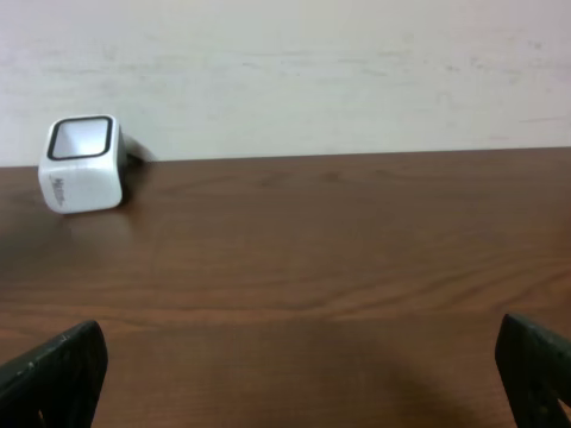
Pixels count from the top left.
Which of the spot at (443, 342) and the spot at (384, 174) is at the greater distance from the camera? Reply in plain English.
I think the spot at (384, 174).
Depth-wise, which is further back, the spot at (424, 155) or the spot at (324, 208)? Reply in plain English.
Farther: the spot at (424, 155)
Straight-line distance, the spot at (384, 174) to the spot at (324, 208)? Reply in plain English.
Around 131 mm.
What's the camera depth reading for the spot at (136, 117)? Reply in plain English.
I'd say 576 mm.
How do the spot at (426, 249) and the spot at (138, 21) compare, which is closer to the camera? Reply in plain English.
The spot at (426, 249) is in front.
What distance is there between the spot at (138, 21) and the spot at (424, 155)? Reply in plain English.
Approximately 452 mm.
